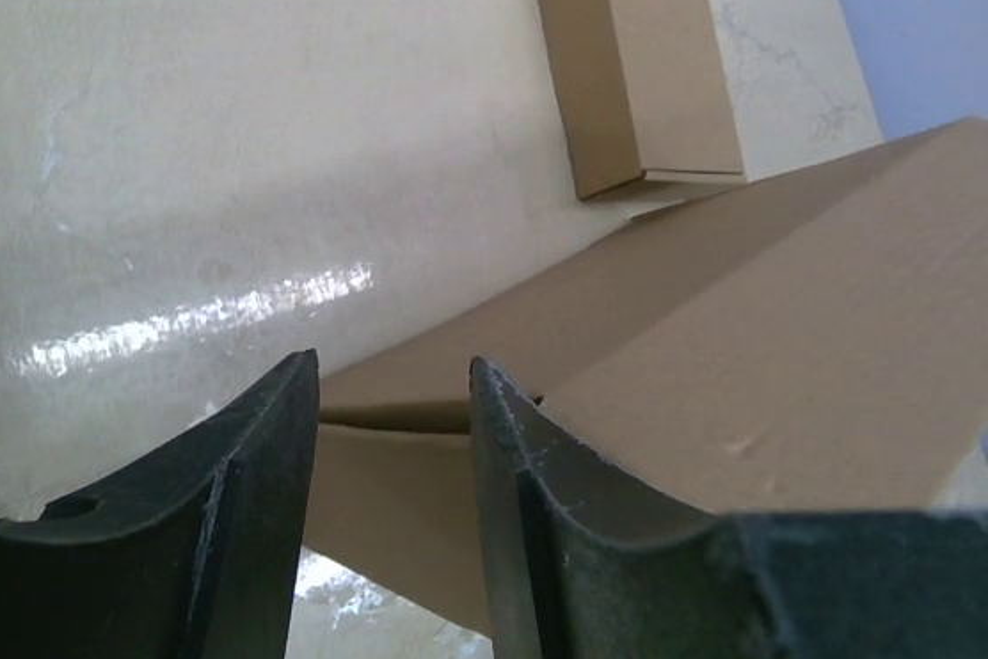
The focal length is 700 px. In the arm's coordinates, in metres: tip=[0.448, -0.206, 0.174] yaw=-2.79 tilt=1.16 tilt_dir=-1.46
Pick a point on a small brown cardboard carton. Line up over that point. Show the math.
Small brown cardboard carton: at (631, 38)
Spot straight below the gripper: (213, 401)
Error right in the image ~ 0.198 m
Error up in the image ~ 0.201 m
Image right, in the arm's axes = (cos(yaw), sin(yaw)) = (cos(-2.79), sin(-2.79)) = (-0.939, -0.344)
Image up, in the arm's axes = (-sin(yaw), cos(yaw)) = (0.344, -0.939)
Move = error right * image right + error up * image up = 0.198 * (-0.939, -0.344) + 0.201 * (0.344, -0.939) = (-0.117, -0.257) m
Goal = tip + move = (0.448, -0.206) + (-0.117, -0.257) = (0.331, -0.463) m
Distance to move = sqrt((-0.117)**2 + (-0.257)**2) = 0.282 m
Lined up before the move (within 0.02 m)? 0.282 >= 0.02, so no
